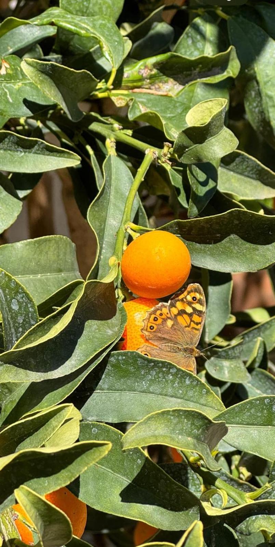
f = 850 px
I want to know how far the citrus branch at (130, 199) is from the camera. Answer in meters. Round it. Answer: 0.42
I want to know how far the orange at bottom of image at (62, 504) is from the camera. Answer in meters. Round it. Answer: 0.38
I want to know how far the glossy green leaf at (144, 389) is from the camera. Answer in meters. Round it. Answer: 0.38
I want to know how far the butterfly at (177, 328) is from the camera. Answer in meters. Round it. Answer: 0.41
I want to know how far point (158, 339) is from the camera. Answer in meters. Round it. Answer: 0.41
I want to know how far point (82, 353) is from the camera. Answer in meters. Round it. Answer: 0.37
